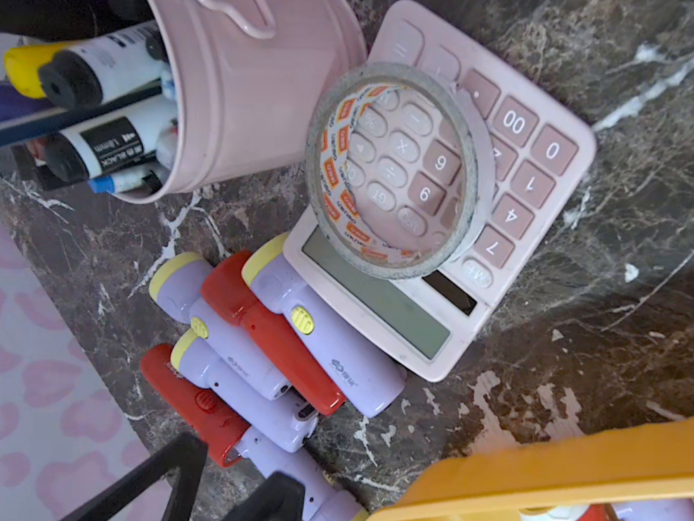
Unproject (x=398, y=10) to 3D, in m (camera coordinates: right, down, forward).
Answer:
(0.028, -0.115, 0.242)

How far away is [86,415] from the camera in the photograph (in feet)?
2.298

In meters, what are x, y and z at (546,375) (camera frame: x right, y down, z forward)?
(0.107, 0.058, 0.235)

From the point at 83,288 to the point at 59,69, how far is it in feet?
1.305

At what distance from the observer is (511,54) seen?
232 mm

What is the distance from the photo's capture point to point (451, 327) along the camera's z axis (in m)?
0.266

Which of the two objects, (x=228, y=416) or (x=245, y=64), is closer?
(x=245, y=64)

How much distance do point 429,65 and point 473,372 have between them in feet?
0.510

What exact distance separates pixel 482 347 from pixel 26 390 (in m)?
0.632

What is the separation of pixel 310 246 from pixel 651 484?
22.3cm

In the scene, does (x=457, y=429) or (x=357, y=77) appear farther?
(x=457, y=429)

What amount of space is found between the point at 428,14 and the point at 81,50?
0.147 m

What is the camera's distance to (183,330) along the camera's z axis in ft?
1.444

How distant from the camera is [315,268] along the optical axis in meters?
0.309

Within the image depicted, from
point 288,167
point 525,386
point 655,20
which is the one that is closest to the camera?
point 655,20

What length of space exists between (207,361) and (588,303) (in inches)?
11.14

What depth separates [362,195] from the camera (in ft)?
0.822

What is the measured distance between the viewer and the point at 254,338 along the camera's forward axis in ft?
1.127

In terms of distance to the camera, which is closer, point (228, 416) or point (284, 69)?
point (284, 69)

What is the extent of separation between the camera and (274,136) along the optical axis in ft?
0.811

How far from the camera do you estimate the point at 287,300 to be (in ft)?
1.052

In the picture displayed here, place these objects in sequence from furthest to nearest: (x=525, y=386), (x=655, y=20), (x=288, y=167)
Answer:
(x=288, y=167)
(x=525, y=386)
(x=655, y=20)

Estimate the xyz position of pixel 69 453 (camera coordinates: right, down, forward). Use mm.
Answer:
(-347, 236, 676)
